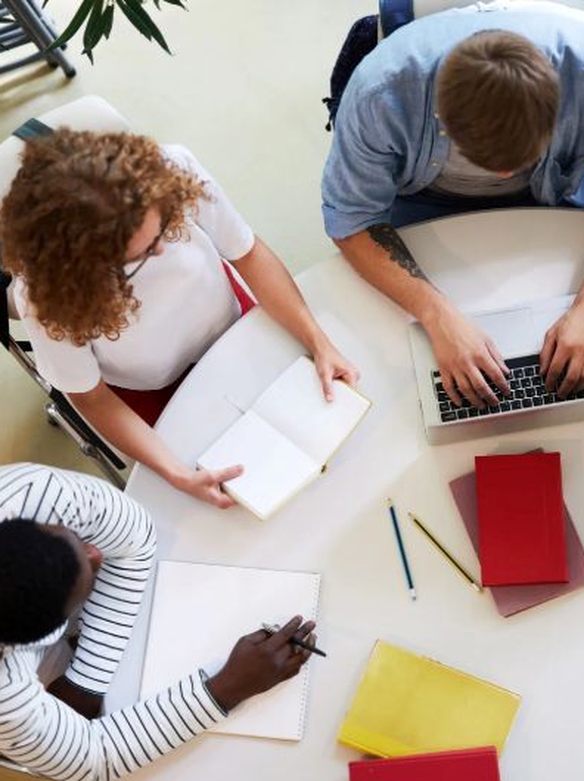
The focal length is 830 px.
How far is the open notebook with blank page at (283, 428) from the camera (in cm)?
134.7
